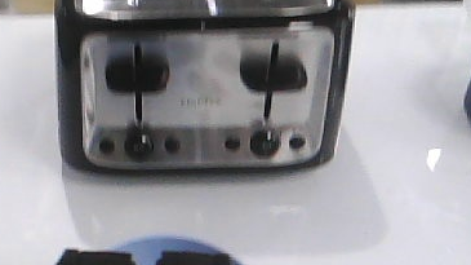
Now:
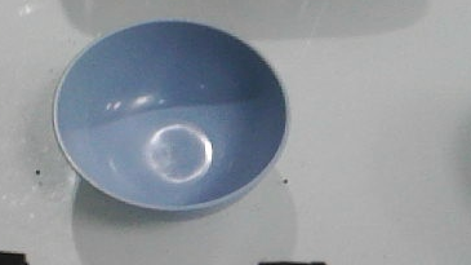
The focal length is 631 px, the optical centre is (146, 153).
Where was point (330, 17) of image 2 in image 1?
[305, 239]
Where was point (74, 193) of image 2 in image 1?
out of view
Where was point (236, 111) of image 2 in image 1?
out of view
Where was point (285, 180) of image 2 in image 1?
out of view
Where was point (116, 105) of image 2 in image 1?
out of view
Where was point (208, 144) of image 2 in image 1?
out of view
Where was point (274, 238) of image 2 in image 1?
out of view
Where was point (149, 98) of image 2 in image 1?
out of view
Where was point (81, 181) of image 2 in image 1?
out of view
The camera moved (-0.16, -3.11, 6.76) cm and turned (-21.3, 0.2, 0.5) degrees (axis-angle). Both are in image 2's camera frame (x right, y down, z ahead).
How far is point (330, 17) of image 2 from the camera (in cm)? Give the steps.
In image 1: (305, 239)
Lens distortion: small
With the camera's turn undone = (305, 239) rotated by (21.3, -0.2, -0.5) degrees = (305, 0)
Parallax in x = 305 − 330 = -25 px
Pixels from centre = 305 − 146 = 159 px
Depth = (focal length × move right − pixels from centre × move ahead) ÷ parallax = (631 × (-0.16) − 159 × 6.76) ÷ (-25) = (-100.96 − 1074.84) ÷ (-25) = -1175.8 ÷ (-25) = 47.0 cm
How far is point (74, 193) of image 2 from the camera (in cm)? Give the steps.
In image 1: out of view, so can't triangulate
Depth ≈ 39.7 cm
